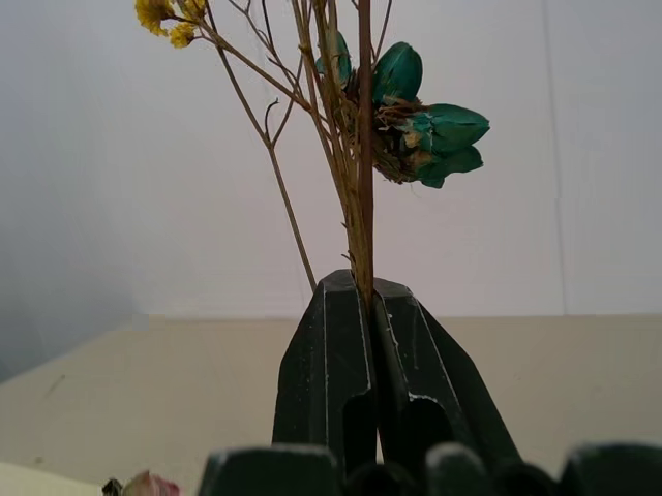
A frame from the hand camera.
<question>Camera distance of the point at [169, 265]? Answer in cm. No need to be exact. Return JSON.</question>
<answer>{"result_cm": 80}</answer>
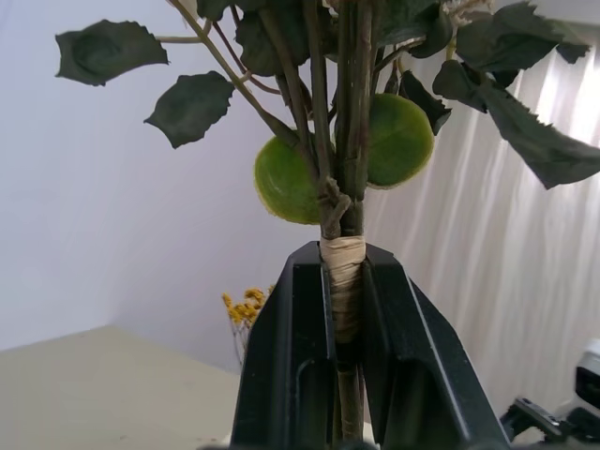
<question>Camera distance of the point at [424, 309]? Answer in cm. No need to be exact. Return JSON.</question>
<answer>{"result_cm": 7}</answer>
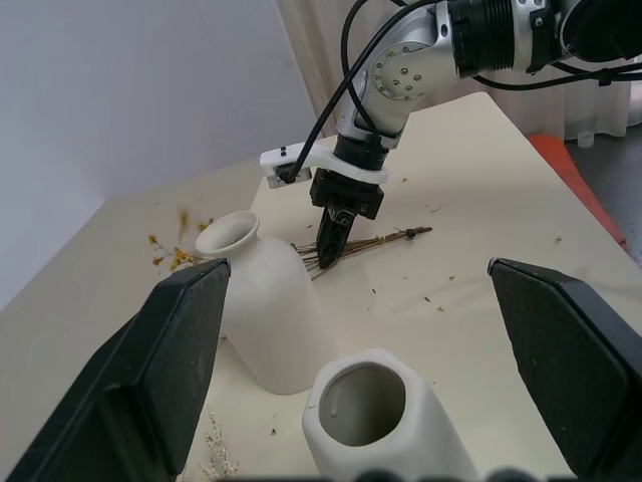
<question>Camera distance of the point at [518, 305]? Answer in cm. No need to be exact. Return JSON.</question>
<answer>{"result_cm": 9}</answer>
